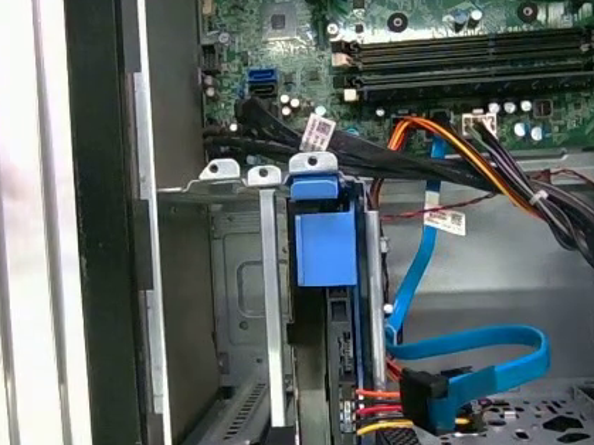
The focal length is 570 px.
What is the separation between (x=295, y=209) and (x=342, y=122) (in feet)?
0.494

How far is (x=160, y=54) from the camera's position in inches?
10.48

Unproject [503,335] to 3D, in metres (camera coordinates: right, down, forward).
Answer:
(0.080, 0.044, 0.215)

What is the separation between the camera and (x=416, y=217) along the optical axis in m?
0.346

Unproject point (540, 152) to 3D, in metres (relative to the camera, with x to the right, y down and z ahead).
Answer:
(0.145, -0.042, 0.333)

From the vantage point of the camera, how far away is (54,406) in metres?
0.384

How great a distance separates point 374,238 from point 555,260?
187mm

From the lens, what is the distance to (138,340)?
196mm

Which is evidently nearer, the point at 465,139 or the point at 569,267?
the point at 465,139

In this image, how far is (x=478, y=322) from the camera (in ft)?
1.152

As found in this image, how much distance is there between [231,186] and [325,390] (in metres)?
0.085

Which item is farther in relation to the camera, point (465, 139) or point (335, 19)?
point (335, 19)

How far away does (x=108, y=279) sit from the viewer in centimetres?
19.4

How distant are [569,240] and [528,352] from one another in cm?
10.5

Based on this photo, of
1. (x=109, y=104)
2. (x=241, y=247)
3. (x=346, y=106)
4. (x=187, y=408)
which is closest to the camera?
(x=109, y=104)

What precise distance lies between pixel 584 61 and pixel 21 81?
35.7 cm

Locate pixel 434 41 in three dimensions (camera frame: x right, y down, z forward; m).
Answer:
(0.080, -0.105, 0.329)

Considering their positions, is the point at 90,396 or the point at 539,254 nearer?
the point at 90,396

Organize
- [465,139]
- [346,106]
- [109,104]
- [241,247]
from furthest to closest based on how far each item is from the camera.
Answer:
1. [241,247]
2. [346,106]
3. [465,139]
4. [109,104]

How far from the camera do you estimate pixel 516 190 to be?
0.277 m

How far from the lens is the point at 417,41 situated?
0.330 meters

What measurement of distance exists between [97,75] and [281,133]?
0.358ft

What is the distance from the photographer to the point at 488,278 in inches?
13.79
